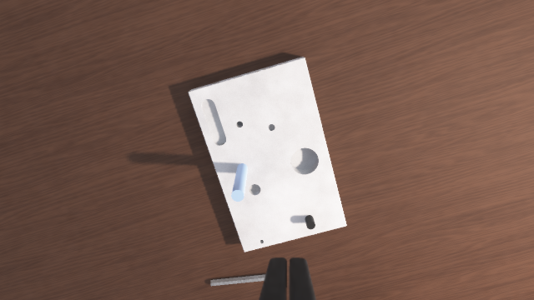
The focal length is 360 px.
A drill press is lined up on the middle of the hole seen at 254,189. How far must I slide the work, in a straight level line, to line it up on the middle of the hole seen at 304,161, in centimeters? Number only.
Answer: 5.9
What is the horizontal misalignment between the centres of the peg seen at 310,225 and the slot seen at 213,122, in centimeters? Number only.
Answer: 14.3
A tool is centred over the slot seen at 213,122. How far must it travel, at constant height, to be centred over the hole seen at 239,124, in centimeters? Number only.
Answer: 2.5
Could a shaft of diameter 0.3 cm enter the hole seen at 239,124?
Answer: Yes
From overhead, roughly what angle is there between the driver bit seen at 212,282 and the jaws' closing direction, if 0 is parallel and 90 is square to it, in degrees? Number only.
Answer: 5
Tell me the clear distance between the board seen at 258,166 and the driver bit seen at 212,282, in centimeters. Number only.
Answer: 4.2
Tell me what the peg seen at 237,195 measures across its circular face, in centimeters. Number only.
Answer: 1.1
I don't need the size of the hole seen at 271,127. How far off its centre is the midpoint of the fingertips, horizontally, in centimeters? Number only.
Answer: 1.3
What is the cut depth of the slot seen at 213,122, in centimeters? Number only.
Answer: 0.6
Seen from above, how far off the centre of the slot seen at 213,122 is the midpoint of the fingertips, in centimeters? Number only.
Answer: 5.8
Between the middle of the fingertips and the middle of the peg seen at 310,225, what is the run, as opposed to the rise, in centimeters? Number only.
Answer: 12.0
